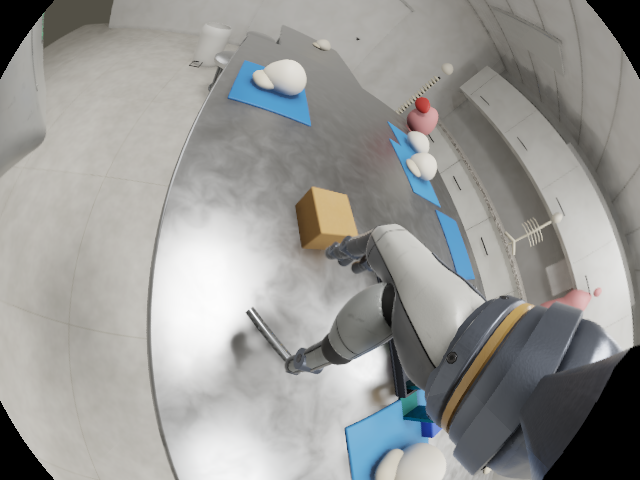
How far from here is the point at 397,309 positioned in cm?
8.1

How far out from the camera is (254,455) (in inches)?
7.84

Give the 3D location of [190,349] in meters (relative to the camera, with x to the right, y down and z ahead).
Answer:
(-0.180, 0.152, 0.236)

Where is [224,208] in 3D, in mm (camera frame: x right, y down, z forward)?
(-171, -56, 358)

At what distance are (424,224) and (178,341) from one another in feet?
2.824

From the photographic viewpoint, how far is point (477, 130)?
11.248ft

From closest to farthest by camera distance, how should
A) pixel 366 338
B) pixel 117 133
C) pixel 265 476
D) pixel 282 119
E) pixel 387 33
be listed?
pixel 366 338 → pixel 265 476 → pixel 282 119 → pixel 117 133 → pixel 387 33

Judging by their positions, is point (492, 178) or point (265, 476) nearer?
point (265, 476)

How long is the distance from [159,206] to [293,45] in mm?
1595

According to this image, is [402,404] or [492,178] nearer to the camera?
[402,404]

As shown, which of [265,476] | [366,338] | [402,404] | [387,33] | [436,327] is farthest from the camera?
[387,33]

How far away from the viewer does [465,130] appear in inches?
145.14

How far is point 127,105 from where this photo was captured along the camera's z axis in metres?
1.036

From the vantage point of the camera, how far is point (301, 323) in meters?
0.350

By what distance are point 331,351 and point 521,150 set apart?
3.822 meters

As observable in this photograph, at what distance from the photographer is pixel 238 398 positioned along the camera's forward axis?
23.9cm

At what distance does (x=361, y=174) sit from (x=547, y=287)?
409.7 cm

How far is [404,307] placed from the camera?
78 mm

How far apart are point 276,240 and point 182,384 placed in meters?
0.292

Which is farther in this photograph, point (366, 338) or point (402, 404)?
point (402, 404)

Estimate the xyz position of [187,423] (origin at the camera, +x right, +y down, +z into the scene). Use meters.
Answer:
(-0.182, 0.253, 0.179)

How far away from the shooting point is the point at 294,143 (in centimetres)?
54.7

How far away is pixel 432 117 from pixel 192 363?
1.814 meters
